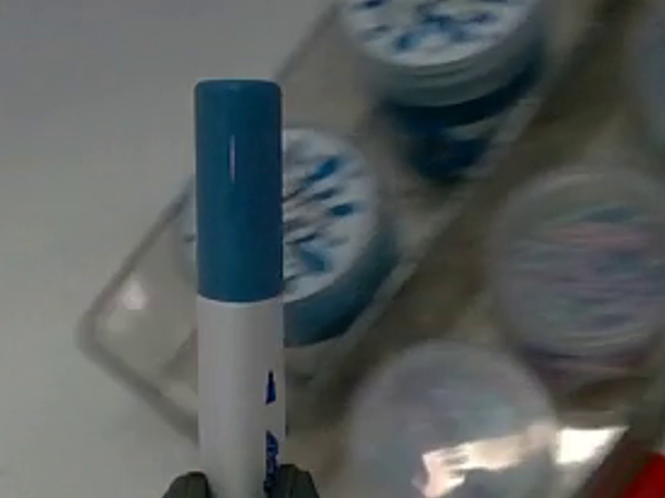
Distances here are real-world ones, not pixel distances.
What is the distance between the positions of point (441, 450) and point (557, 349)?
0.143ft

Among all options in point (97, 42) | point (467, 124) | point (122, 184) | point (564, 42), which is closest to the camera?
point (467, 124)

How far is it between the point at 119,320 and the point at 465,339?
0.148 metres

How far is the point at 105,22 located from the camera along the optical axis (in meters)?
0.435

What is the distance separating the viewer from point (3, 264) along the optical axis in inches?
15.60

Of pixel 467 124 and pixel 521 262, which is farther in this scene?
pixel 467 124

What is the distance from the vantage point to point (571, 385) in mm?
268

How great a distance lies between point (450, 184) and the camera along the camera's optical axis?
353 mm

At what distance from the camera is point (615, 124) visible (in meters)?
0.347

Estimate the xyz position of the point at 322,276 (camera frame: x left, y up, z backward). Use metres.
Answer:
(0.003, -0.008, -0.276)

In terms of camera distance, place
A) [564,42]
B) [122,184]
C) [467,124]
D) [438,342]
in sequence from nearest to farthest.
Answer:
[438,342], [467,124], [564,42], [122,184]

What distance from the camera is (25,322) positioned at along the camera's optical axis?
382 millimetres

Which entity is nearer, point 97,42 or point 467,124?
point 467,124

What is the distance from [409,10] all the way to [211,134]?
0.189m

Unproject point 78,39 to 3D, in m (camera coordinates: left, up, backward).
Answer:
(0.114, 0.092, -0.436)

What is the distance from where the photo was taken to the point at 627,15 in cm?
32.0

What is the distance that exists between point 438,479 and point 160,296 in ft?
0.493

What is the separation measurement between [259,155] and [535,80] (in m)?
0.204

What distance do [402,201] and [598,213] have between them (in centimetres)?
9.1

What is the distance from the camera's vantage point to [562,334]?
27.3cm

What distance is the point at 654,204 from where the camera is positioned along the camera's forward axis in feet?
0.923

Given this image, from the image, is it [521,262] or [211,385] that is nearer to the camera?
[211,385]

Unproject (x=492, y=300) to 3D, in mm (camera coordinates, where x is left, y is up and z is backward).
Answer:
(-46, -16, -282)
